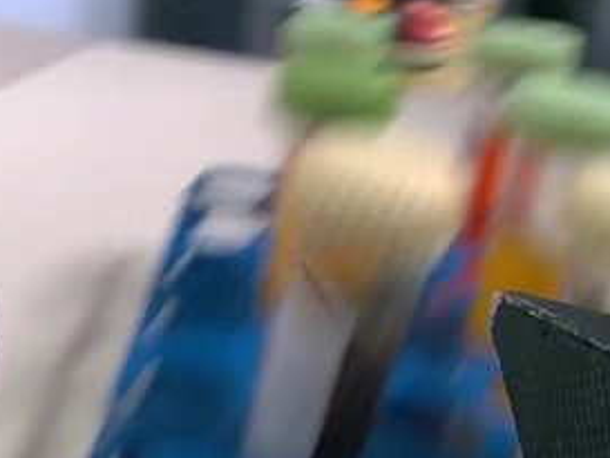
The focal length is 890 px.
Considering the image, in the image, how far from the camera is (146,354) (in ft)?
0.783

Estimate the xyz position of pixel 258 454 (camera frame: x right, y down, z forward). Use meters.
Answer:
(-0.011, 0.054, 0.210)

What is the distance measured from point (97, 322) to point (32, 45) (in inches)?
18.73

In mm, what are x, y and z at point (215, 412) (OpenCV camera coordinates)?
(-23, 46, 222)

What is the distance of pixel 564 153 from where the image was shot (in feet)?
0.826

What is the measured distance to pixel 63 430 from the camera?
277mm

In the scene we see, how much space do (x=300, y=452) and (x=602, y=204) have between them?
0.090 meters

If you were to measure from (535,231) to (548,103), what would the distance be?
3.7 cm

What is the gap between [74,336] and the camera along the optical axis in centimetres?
32.9

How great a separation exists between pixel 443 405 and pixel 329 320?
0.065 m

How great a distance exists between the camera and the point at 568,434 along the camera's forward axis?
0.089 metres

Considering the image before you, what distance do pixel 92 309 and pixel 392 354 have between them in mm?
182

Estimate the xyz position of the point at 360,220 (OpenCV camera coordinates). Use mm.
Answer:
(11, -2, 180)

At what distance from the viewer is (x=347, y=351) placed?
0.196 metres

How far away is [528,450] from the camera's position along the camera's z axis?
0.098 metres

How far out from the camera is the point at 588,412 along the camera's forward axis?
85 mm

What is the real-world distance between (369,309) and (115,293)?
7.72 inches

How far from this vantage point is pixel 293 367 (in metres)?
0.198
